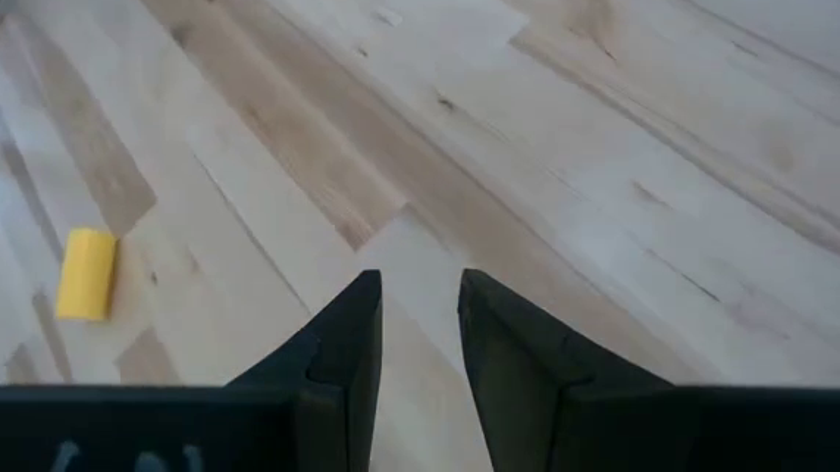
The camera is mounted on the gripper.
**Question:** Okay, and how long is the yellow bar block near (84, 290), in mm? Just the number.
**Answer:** 61

